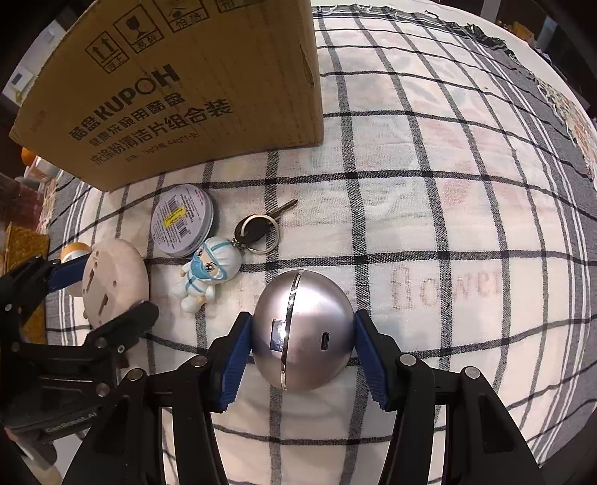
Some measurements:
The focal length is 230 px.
sensor-to-point at [406, 256] distance	12.6 cm
nearer of the point at [302, 430] and the point at [408, 88]	the point at [302, 430]
depth at the point at [191, 187]	13.5 cm
depth to the point at [382, 143]	14.0 cm
real distance the point at [382, 143] to the point at [408, 88]	8.1 cm
straight-line distance the point at [162, 335] to the point at [302, 430]	11.8 cm
distance camera to the point at [403, 316]	12.0 cm
depth of the point at [162, 335]	14.0 cm
